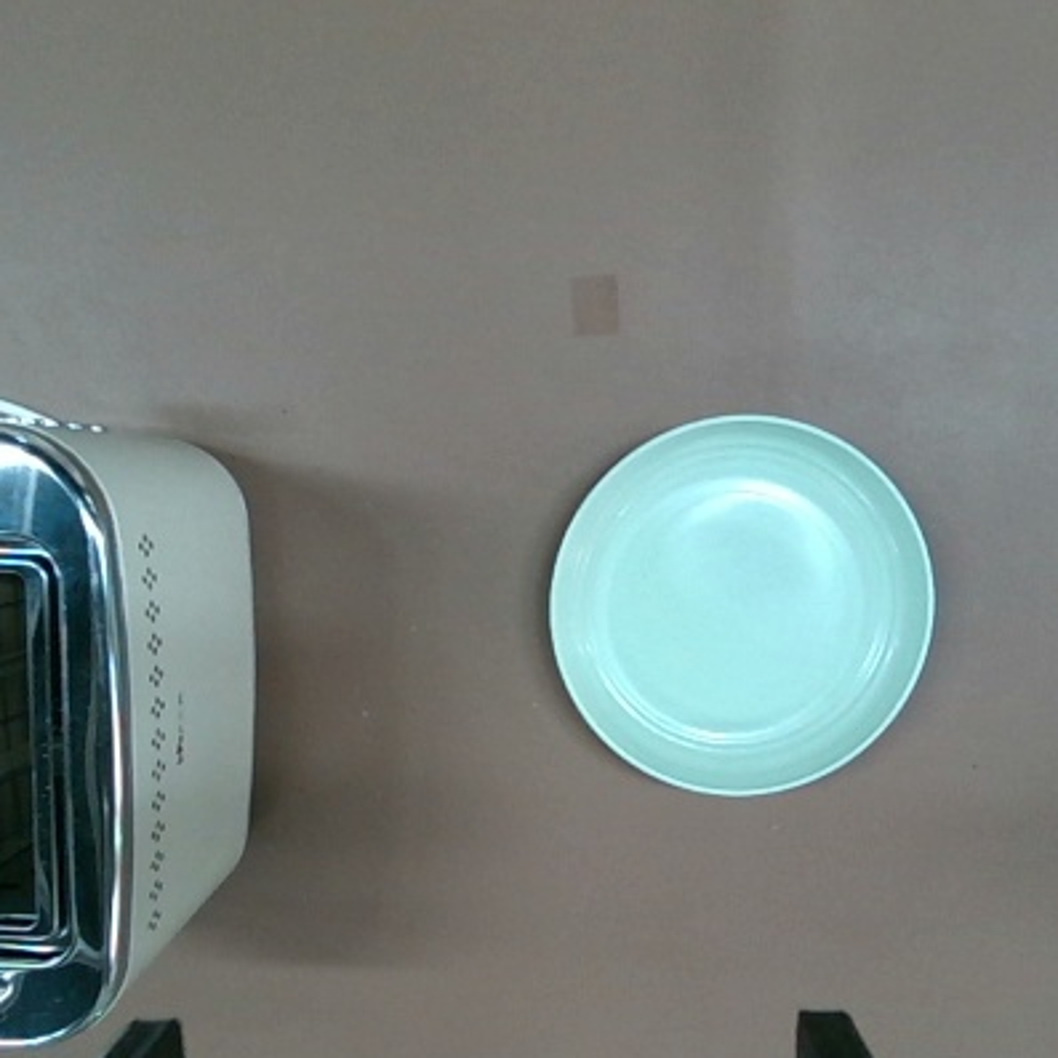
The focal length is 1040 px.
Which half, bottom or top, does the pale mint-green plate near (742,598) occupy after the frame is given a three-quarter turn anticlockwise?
Bottom
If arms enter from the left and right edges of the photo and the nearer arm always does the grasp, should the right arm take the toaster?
No
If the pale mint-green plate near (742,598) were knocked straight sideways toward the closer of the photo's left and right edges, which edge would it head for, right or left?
Right
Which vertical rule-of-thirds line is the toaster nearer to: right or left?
Left
